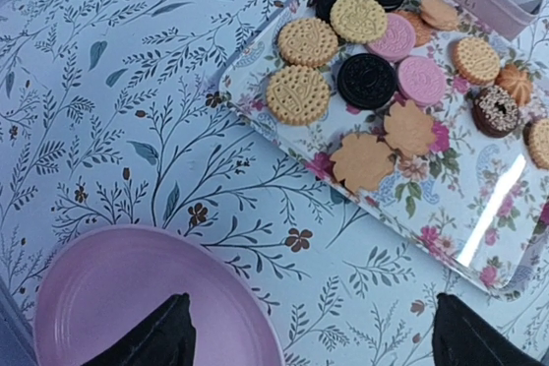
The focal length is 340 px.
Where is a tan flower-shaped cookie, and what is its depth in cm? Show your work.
Position in the image: (361, 159)
Opposite edges: (343, 183), (380, 141)
Size in pixels = √((380 − 343)² + (183 − 141)²) = 56 px
Actual size ≈ 4.0 cm
Distance from the camera = focal length × actual size ÷ size in pixels = 340 × 4.0 ÷ 56 = 24.3 cm
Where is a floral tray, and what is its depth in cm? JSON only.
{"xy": [473, 201], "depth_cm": 24.6}
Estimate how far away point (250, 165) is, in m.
0.245
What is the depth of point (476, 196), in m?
0.247
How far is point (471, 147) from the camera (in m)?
0.257
